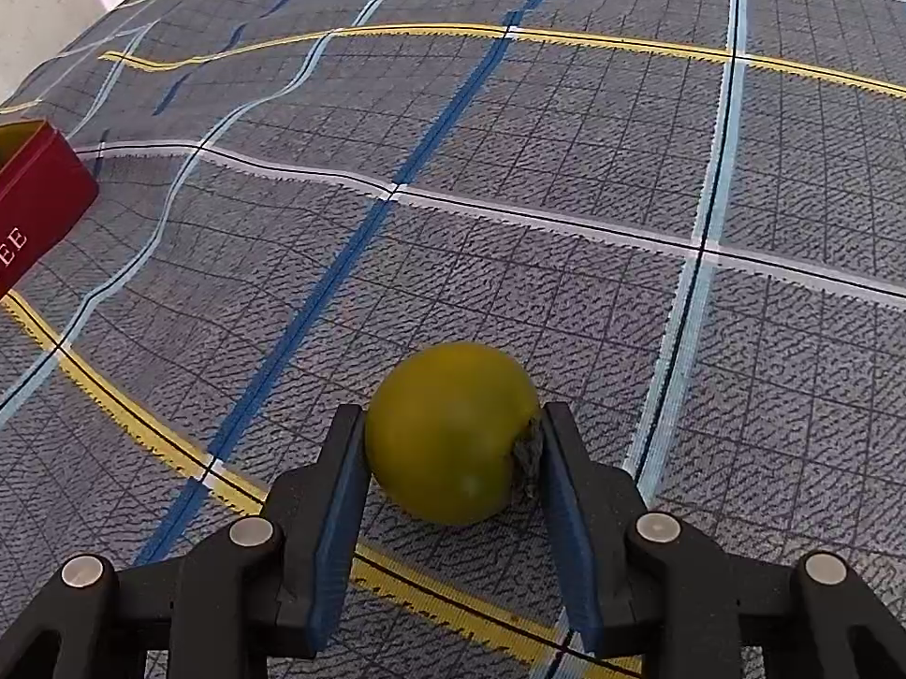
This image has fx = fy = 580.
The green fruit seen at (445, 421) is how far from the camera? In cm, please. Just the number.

10.1

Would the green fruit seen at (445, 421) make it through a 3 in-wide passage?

yes

